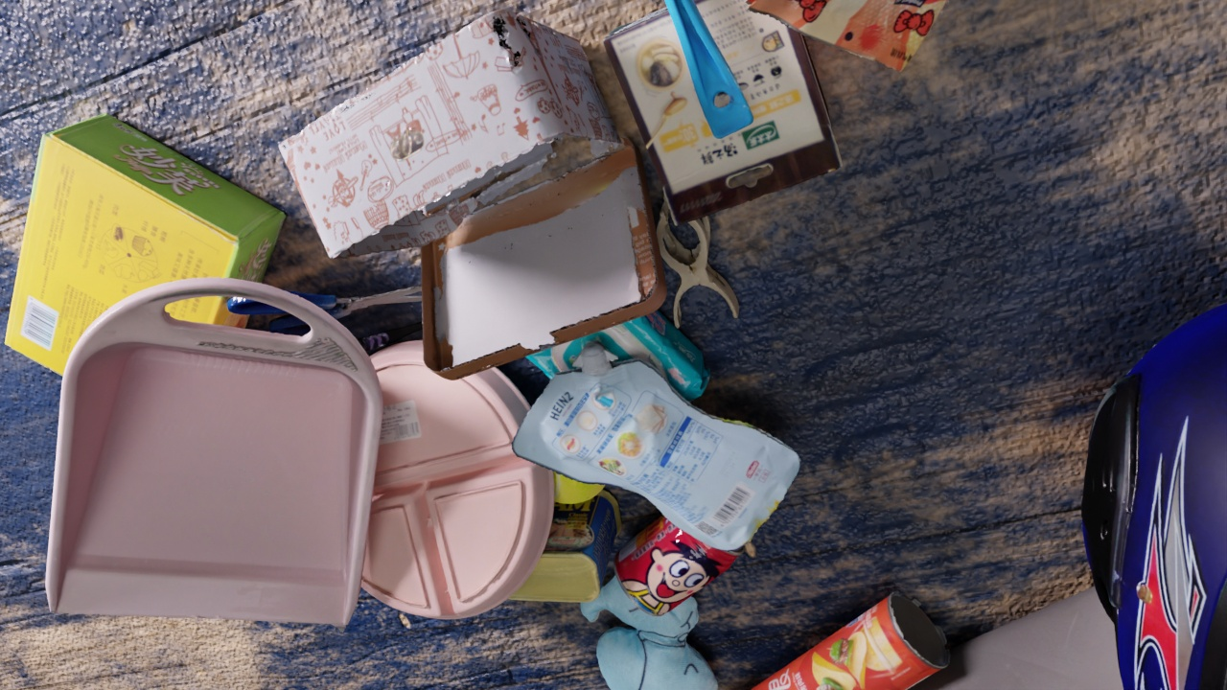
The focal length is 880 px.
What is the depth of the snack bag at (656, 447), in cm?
64.2
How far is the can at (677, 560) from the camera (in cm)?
72.6
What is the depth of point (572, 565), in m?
0.71
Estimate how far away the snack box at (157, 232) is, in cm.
69.5
